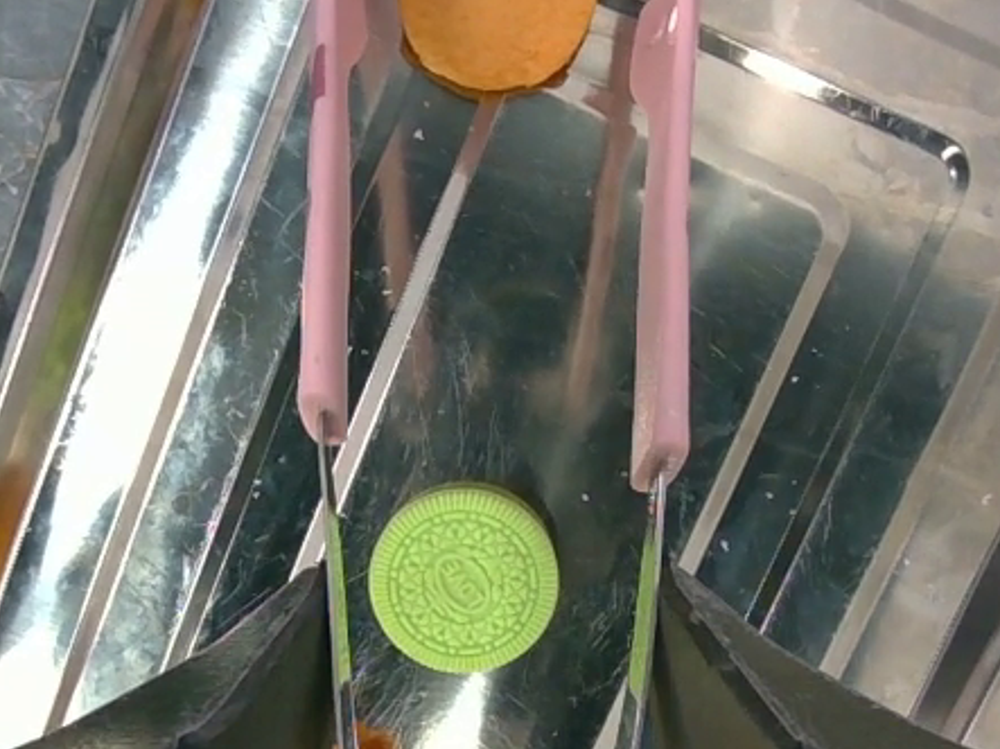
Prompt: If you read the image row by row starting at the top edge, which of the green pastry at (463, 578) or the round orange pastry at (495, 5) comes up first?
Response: The round orange pastry

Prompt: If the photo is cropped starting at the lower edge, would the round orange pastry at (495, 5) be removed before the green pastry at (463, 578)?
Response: No

